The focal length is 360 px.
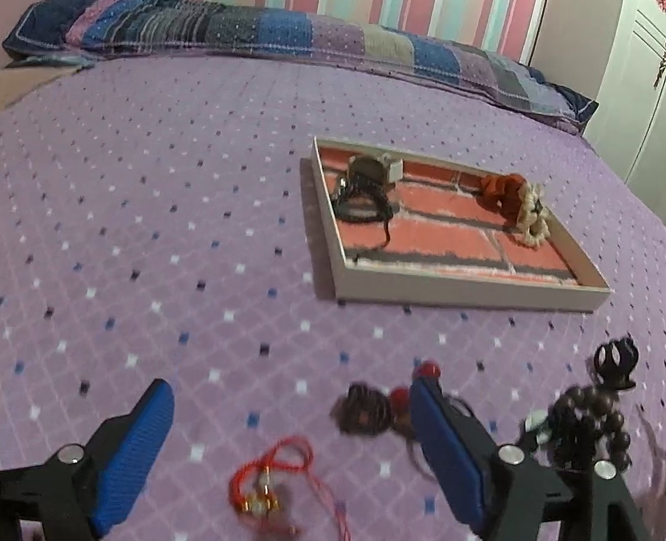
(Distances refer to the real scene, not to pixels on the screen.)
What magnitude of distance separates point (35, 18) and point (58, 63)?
374 millimetres

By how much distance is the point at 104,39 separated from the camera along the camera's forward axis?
83.3 cm

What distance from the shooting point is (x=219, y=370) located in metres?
0.210

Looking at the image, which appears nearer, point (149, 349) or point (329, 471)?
point (329, 471)

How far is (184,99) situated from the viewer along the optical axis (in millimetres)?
579

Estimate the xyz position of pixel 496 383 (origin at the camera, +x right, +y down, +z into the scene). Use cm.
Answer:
(12.5, 8.3, 24.6)

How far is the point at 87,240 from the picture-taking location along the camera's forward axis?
266mm

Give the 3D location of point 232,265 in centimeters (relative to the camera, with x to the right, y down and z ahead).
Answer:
(-8.0, -0.4, 28.3)

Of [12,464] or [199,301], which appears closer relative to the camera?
[12,464]

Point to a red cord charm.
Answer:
(267,485)

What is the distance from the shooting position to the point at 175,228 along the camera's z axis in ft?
0.996

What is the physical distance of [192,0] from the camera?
1158 millimetres

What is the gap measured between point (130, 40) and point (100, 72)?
25.6cm

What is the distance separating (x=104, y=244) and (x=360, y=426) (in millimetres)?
252

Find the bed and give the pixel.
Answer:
[110,248]

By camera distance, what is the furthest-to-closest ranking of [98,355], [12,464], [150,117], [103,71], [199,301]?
[103,71] > [150,117] > [199,301] > [98,355] > [12,464]

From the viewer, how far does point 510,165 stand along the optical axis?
0.628m

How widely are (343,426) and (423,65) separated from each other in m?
1.149

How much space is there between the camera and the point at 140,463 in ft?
0.248
